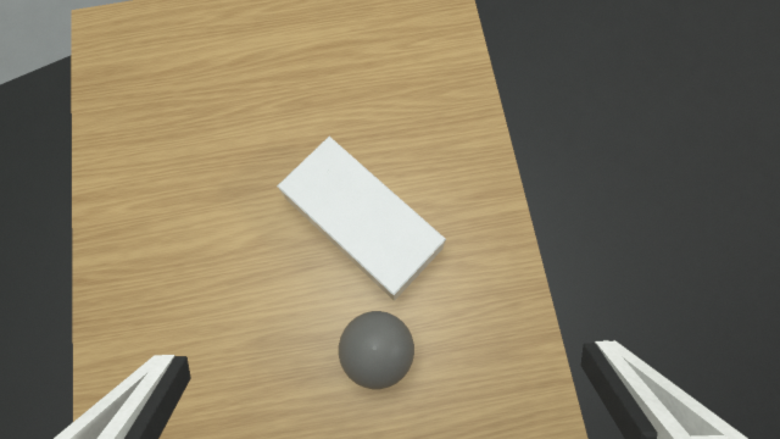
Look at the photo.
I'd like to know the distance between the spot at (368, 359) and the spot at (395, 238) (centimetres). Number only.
6.6
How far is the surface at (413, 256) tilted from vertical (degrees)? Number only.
90
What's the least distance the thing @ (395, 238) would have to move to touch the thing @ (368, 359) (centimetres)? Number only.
0.9
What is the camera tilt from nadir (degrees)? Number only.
16
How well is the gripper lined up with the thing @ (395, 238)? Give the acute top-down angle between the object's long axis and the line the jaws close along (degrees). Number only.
45
